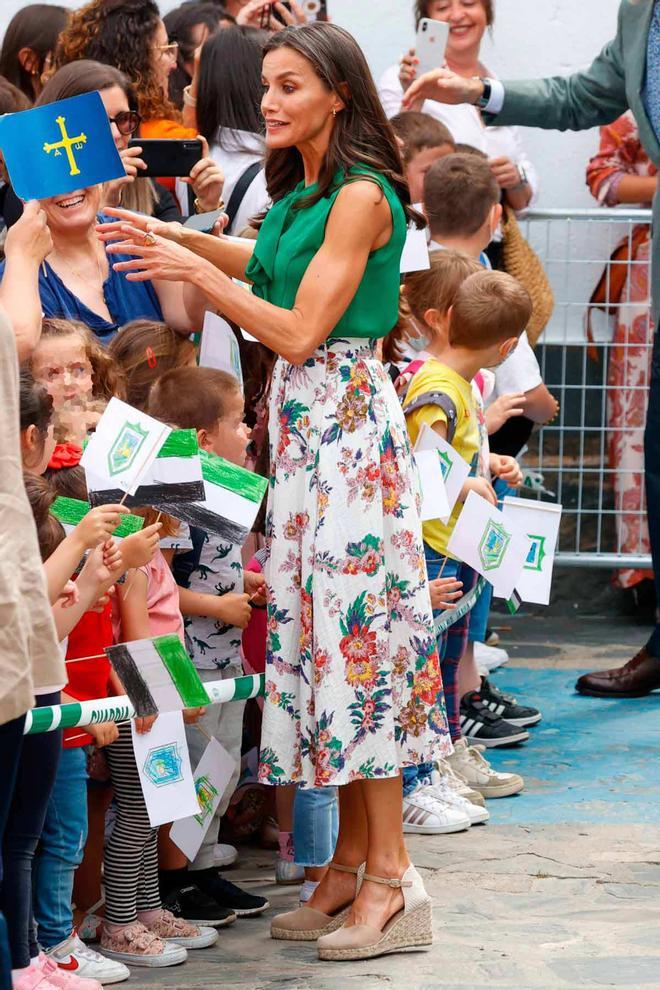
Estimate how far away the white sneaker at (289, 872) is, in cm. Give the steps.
Opposite edges: (275, 872), (304, 872)
Real size across the view ≈ 7.0 cm
Size in the image = 304 − 275 = 29 px
Focal length ≈ 3390 px
Depth = focal length × real size ÷ size in the image = 3390 × 7.0 ÷ 29 = 818.3 cm
